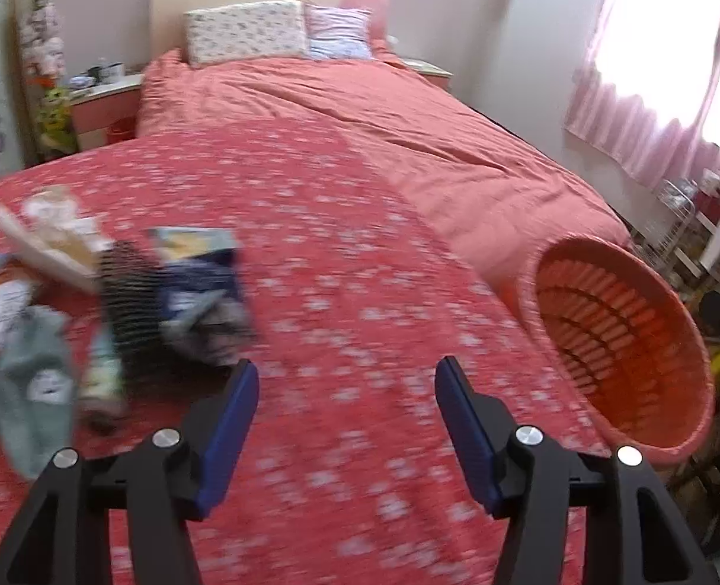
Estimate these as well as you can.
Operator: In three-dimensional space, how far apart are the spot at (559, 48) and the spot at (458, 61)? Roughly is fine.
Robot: ~0.9 m
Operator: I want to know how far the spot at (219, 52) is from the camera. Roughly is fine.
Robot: ~1.4 m
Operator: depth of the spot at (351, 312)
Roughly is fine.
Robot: ~0.2 m
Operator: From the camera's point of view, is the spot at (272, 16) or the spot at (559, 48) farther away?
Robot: the spot at (559, 48)
